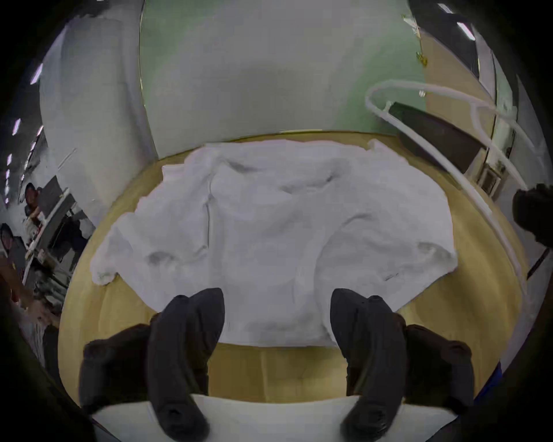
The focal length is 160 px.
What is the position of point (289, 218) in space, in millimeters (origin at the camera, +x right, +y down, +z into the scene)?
(15, -3, 190)

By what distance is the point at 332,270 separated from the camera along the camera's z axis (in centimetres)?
14.9

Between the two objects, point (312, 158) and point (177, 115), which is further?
point (177, 115)

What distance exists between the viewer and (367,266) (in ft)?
0.49

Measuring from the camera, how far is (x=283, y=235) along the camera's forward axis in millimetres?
178

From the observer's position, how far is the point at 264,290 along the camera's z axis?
14.1 cm

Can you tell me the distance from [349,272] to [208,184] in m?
0.22

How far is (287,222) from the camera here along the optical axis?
0.613 ft

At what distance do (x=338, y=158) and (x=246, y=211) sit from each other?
21.8cm

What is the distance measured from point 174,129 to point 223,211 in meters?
0.44

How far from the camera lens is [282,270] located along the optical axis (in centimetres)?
15.3

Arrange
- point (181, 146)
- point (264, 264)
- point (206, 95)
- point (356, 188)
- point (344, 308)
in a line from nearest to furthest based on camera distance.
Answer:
1. point (344, 308)
2. point (264, 264)
3. point (356, 188)
4. point (206, 95)
5. point (181, 146)

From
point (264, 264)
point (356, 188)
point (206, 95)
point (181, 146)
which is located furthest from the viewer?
point (181, 146)

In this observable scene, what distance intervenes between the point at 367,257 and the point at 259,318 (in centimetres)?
12.4

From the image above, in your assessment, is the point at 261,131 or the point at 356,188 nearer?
the point at 356,188

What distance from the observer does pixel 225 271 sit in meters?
0.15

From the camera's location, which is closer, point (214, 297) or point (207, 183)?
point (214, 297)

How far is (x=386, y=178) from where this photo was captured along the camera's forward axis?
0.25m

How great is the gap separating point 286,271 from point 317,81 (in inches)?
22.17

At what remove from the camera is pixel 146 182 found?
34.0cm

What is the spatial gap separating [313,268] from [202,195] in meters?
0.18

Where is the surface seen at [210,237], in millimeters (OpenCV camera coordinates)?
(-75, 18, 174)

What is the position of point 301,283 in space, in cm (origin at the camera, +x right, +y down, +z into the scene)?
(2.3, 5.7, 14.3)
